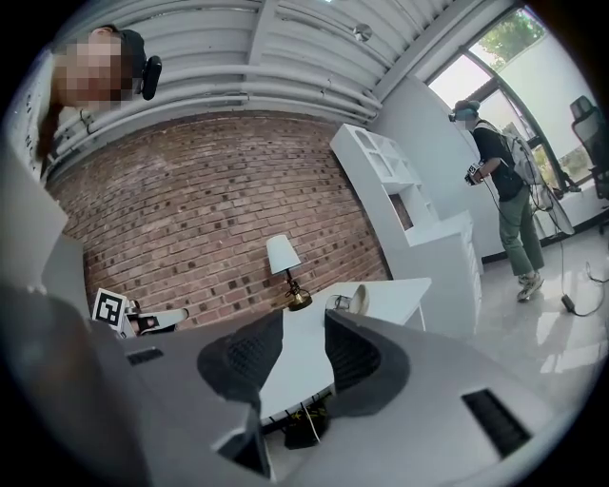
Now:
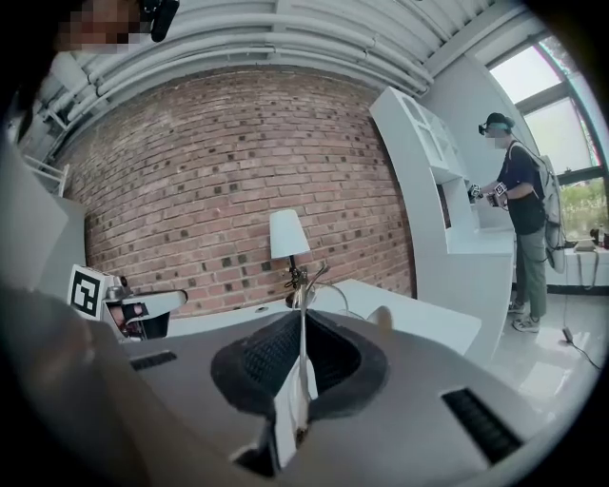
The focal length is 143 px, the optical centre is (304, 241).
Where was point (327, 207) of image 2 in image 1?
[307, 229]
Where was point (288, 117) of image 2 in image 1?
[267, 160]
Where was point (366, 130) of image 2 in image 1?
[329, 162]
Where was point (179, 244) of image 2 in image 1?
[187, 275]
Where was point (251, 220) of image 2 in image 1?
[249, 247]
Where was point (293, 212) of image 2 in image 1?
[284, 236]
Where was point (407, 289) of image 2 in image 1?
hidden
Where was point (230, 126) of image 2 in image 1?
[220, 171]
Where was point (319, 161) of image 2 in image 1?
[295, 193]
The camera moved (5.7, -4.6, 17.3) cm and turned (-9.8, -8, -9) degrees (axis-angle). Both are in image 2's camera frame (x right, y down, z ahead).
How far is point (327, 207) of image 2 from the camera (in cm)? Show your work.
Match in image 1: (307, 229)
Lens distortion: small
Without the rotation = (307, 229) rotated by (9.8, 8, 9) degrees = (331, 206)
Parallax in x = 331 - 327 = 4 px, too small to triangulate
Estimated depth: about 75.3 cm
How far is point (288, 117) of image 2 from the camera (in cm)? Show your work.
Match in image 1: (267, 160)
Lens distortion: too large to triangulate
Estimated depth: about 72.3 cm
